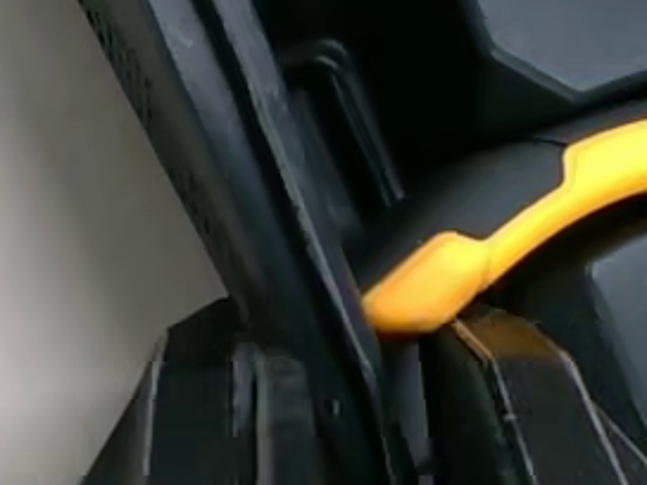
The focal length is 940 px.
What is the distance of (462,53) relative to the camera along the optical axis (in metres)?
0.094

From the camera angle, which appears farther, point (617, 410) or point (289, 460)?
point (617, 410)

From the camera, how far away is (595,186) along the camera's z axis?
0.093 metres

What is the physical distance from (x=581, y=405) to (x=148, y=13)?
0.045 m

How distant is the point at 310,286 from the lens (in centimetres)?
7.6

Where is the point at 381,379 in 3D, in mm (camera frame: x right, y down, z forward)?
(5, 11, 77)

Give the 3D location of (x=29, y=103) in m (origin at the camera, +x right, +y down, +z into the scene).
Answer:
(-0.031, -0.015, 0.100)

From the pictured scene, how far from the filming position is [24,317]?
97 mm

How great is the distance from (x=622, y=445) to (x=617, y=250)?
0.103ft

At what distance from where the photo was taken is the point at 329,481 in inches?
3.09

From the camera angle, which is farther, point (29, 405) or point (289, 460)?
point (29, 405)

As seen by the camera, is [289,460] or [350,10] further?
[350,10]

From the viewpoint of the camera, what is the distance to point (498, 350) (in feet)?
0.250

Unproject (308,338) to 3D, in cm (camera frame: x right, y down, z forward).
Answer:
(-0.1, 0.8, 7.6)

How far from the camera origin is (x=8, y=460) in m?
0.094

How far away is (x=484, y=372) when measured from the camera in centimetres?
7.3

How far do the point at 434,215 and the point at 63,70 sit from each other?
0.044m

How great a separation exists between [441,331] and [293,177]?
19mm

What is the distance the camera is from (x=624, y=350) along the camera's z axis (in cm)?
9.4

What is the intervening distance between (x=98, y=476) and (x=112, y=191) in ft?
0.140
